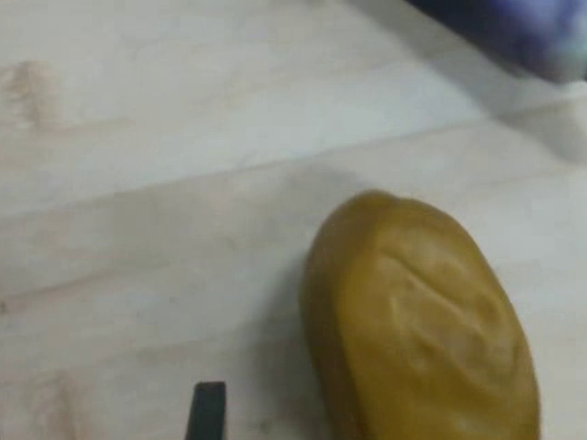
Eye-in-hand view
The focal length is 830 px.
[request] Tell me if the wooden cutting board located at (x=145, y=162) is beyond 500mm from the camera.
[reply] Nope
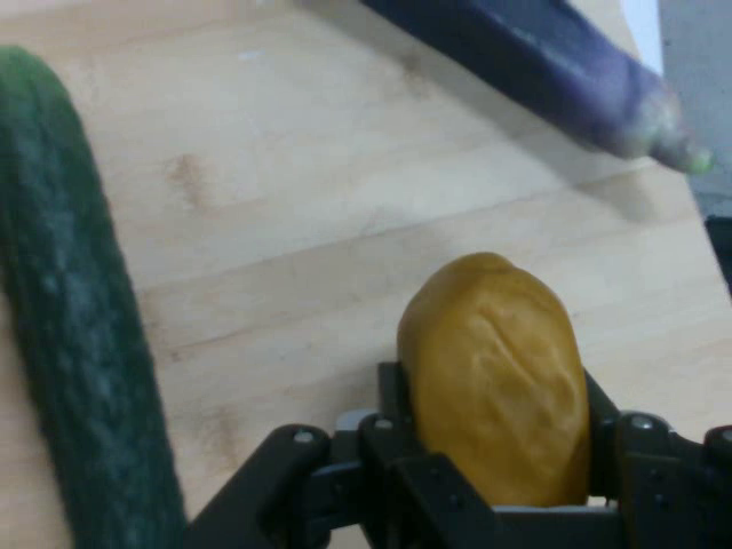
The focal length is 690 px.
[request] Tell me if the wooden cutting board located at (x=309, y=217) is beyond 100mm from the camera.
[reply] Yep
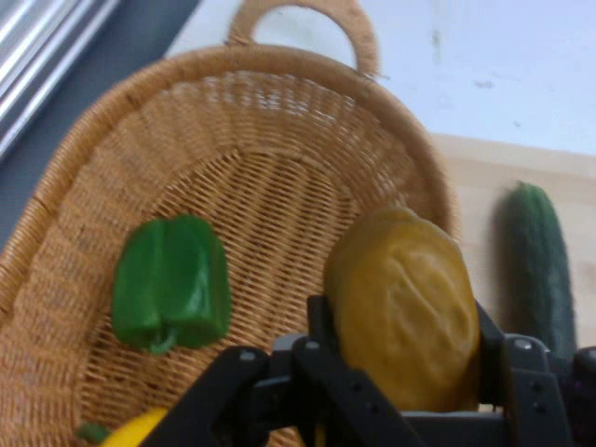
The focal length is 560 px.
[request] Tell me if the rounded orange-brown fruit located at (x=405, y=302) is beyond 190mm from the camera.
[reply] Nope
